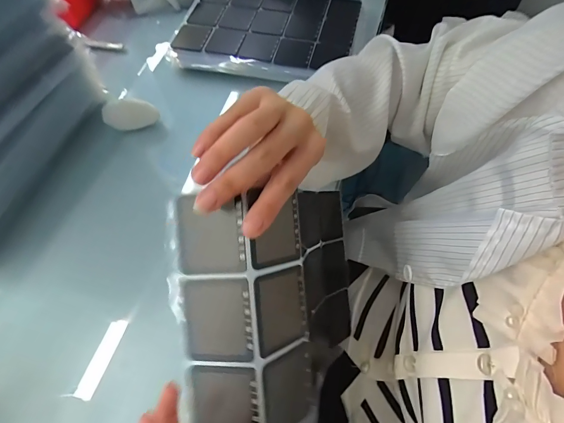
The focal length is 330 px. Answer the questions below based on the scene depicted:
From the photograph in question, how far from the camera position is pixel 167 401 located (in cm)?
23.4

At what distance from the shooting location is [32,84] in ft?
1.20

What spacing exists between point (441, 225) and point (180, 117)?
0.77m

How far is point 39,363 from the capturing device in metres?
0.45

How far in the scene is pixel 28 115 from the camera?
375 millimetres

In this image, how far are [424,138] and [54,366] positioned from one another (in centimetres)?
58.4

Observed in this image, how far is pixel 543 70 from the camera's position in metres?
0.23

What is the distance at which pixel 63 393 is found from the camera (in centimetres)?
45.7

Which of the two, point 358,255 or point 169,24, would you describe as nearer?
point 358,255

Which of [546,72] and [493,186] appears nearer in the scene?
[546,72]

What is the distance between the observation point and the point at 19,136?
383 millimetres

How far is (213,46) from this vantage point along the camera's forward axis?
1.816ft

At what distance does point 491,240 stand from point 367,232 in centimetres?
22.6

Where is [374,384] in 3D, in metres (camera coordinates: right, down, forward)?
(0.101, 0.188, 0.356)

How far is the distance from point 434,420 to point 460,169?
0.24 metres

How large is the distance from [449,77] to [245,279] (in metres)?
0.27

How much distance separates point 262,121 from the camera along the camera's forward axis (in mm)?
214

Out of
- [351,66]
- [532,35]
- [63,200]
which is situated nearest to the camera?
[532,35]

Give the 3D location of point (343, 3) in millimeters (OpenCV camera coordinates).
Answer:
(103, -346, 546)

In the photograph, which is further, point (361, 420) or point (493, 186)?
point (361, 420)

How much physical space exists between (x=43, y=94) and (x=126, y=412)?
462 mm

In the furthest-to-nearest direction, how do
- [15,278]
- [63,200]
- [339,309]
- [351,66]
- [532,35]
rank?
[63,200], [15,278], [339,309], [351,66], [532,35]

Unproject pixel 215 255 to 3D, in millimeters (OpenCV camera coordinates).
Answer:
(-52, 34, 254)
